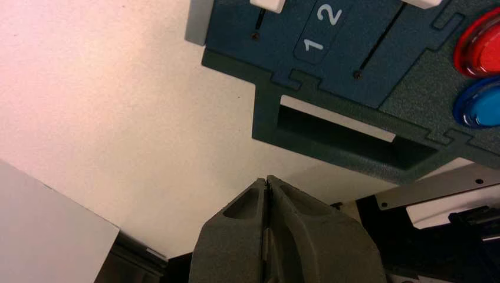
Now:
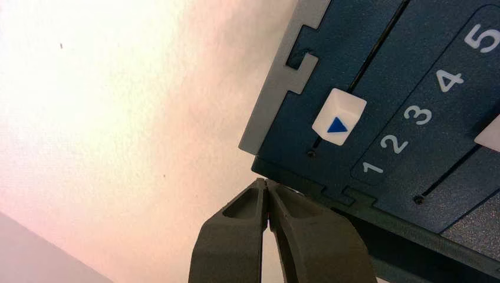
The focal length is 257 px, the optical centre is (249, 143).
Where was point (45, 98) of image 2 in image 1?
out of view
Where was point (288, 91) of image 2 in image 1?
out of view
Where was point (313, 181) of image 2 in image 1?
moved
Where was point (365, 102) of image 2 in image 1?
out of view
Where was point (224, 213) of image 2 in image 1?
on the gripper
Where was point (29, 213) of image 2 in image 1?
out of view
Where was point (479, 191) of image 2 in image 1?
moved
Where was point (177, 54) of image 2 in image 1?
out of view
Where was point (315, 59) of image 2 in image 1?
out of view
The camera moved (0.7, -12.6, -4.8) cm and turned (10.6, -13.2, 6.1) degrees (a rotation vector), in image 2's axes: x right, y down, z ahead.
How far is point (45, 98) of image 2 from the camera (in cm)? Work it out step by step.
In image 1: out of view, so can't triangulate
Estimated depth ≈ 25.1 cm
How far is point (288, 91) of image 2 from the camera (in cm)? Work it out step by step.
In image 1: out of view, so can't triangulate
Estimated depth ≈ 10.1 cm
